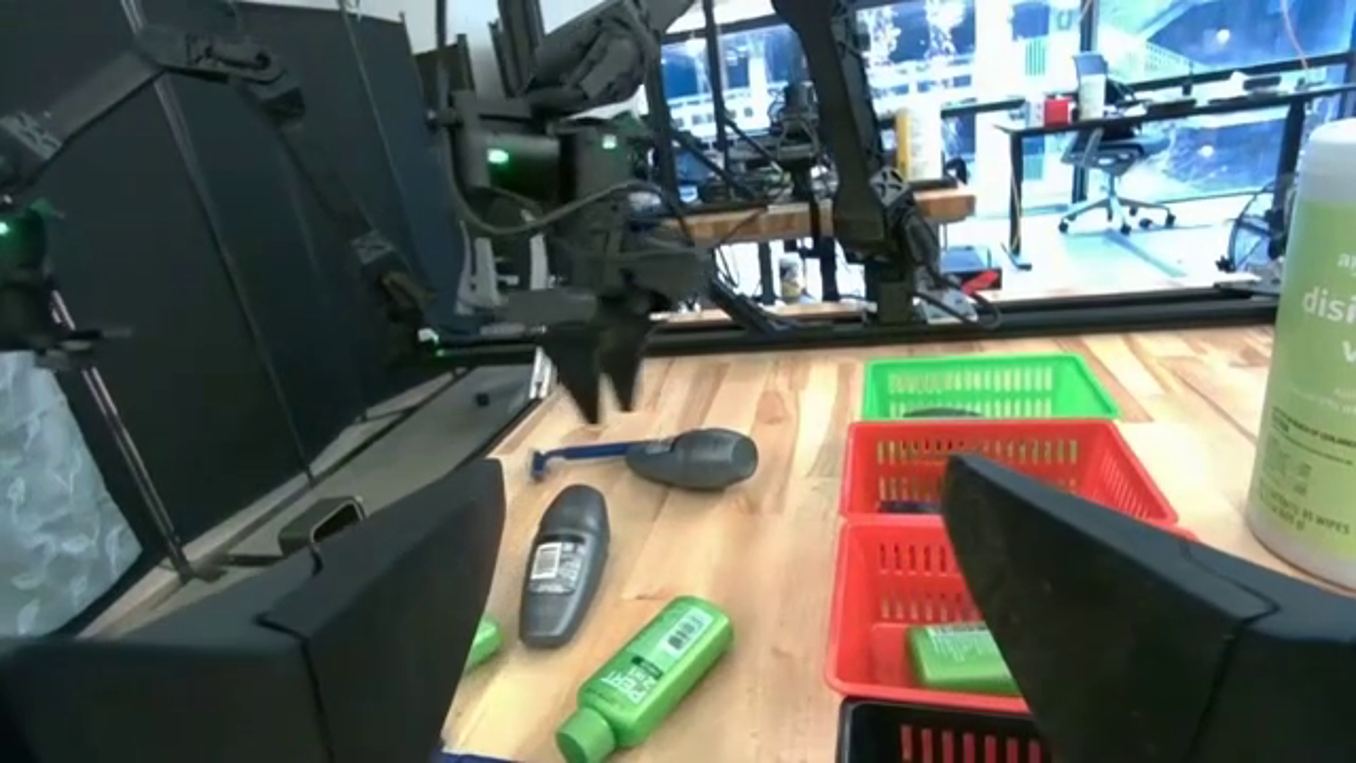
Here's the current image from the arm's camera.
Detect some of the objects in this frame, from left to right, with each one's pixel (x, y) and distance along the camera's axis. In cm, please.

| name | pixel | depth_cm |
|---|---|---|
| dark gray bottle | [566, 558] | 39.9 |
| green bottle | [643, 683] | 31.1 |
| dark gray bottle | [708, 458] | 49.0 |
| red plastic basket | [893, 575] | 34.6 |
| green plastic basket | [1015, 384] | 51.9 |
| red plastic basket | [1087, 458] | 40.8 |
| office chair | [1115, 151] | 399.3 |
| disinfecting wipes canister | [1301, 499] | 33.8 |

